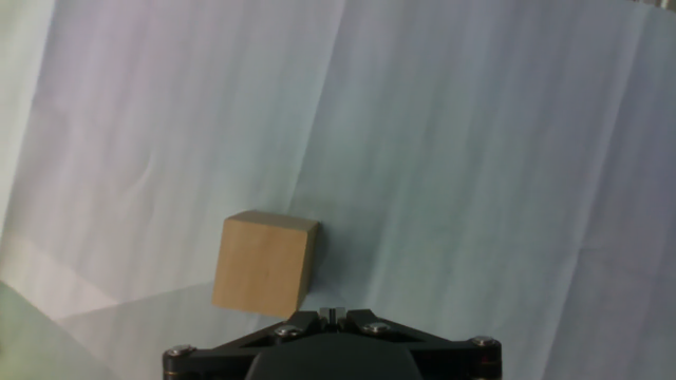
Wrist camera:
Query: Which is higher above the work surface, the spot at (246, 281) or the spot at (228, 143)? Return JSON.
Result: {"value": "spot at (246, 281)"}
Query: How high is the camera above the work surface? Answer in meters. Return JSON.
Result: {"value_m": 0.372}
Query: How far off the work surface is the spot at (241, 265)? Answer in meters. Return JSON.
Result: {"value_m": 0.058}
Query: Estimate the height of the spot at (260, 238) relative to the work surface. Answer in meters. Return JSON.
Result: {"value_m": 0.057}
